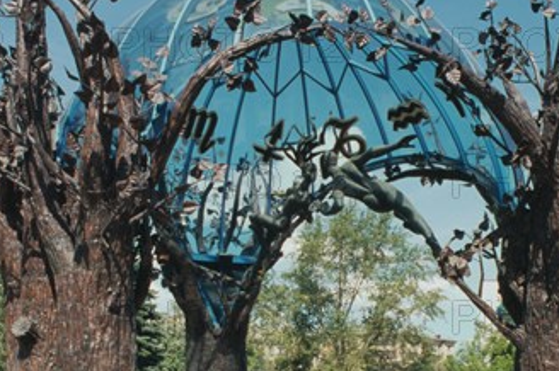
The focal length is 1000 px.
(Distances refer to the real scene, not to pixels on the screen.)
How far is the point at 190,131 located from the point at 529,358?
277 inches

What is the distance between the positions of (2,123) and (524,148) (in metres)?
7.76

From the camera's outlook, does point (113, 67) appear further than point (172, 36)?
No

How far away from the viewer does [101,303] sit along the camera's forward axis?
13.2 metres

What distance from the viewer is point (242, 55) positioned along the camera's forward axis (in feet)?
46.9

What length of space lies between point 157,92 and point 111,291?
108 inches

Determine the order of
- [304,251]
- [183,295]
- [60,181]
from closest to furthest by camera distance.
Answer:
[60,181], [183,295], [304,251]

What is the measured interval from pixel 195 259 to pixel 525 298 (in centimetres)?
694

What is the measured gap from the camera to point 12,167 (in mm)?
13625

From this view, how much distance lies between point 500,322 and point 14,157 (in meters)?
8.24

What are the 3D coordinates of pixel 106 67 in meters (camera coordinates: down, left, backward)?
(-1.62, 2.37, -13.72)

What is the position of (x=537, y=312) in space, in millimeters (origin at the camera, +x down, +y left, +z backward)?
(2039, -4146, -15928)

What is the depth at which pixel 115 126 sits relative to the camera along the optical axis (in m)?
13.5

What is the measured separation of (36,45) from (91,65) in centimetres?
129

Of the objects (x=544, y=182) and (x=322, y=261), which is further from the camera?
(x=322, y=261)

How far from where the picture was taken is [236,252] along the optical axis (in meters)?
21.7

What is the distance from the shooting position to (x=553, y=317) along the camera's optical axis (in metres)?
15.7

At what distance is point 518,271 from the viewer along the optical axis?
16.7 meters

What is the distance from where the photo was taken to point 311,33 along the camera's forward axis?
50.0 ft

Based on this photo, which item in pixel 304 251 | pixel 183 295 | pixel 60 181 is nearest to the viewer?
pixel 60 181

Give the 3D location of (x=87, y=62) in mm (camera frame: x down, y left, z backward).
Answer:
(-1668, 2593, -13546)

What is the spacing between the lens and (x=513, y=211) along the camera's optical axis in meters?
17.0
